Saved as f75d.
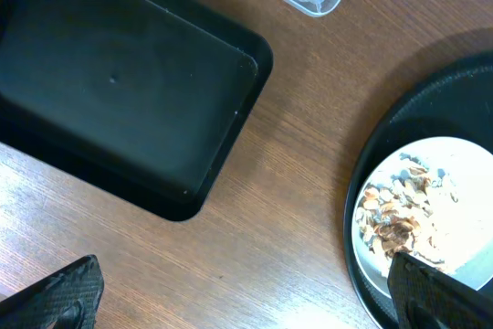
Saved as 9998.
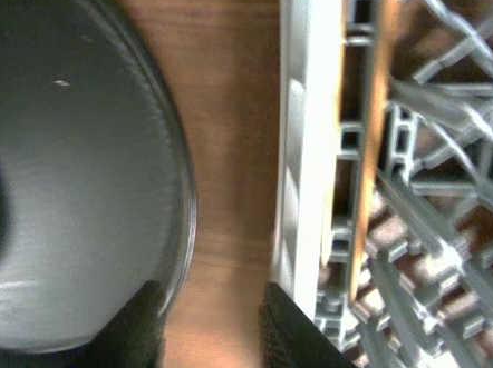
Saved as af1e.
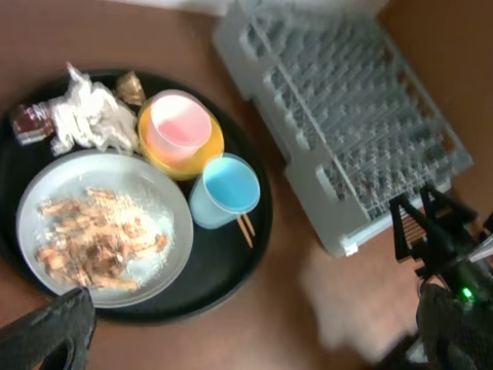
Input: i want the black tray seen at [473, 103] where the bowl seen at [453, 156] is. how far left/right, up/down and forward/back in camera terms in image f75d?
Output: left 0.025 m, then down 0.059 m, then back 0.003 m
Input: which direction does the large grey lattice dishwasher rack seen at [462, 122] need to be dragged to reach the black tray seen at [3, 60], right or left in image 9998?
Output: left
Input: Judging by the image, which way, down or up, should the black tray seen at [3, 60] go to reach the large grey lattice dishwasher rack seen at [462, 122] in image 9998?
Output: down
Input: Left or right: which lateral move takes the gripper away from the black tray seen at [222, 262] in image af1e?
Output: right
